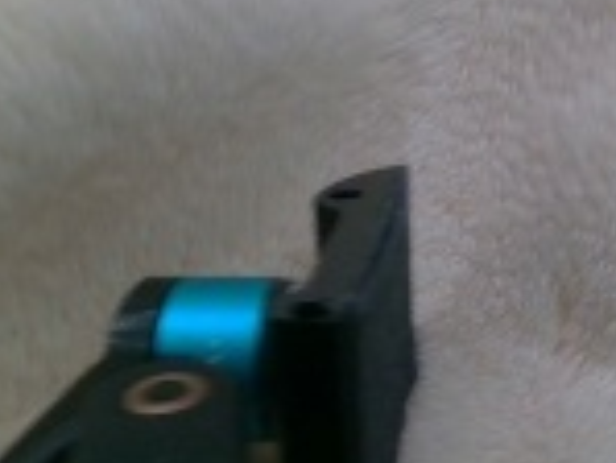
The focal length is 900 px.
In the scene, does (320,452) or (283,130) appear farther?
(283,130)

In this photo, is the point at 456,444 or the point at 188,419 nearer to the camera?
the point at 188,419

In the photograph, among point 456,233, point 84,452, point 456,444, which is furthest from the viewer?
point 456,233

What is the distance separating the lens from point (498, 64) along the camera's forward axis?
12.7 centimetres

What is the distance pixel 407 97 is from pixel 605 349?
4.9cm

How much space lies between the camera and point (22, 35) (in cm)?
12.0

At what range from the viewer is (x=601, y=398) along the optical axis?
98 millimetres

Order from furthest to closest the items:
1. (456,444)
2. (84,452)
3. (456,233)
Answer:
1. (456,233)
2. (456,444)
3. (84,452)

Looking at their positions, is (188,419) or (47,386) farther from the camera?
(47,386)

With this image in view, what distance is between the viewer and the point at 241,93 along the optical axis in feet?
0.432

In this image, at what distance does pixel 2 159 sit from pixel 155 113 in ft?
0.065

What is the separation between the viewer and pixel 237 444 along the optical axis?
6.7 centimetres

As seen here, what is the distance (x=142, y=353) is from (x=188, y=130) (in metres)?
0.054

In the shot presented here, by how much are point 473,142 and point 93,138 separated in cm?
5.0

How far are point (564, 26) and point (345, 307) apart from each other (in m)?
0.068

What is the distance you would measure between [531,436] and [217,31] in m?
0.071

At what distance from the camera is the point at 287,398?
78 mm

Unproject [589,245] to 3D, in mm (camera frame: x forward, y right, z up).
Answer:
(108, 35, -2)

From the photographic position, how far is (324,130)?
13.2 cm

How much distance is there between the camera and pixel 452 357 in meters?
0.105

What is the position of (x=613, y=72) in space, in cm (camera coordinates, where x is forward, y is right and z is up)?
(11.7, 4.2, 2.2)

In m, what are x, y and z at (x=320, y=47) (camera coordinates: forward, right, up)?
(0.135, 0.002, 0.027)

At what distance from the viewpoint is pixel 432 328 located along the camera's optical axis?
0.108m
